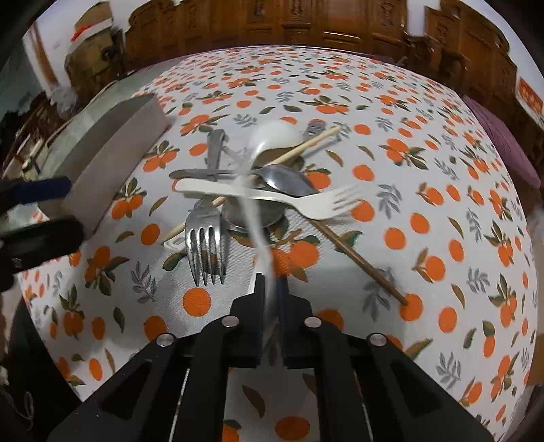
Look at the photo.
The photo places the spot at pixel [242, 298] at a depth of 98 millimeters.
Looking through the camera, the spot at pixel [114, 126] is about 244 millimeters away.
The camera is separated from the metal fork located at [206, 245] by 138 millimeters.
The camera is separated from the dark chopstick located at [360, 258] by 134 millimeters.
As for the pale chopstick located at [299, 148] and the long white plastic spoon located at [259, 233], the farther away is the pale chopstick.
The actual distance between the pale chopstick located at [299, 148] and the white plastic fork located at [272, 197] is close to 57 millimeters.
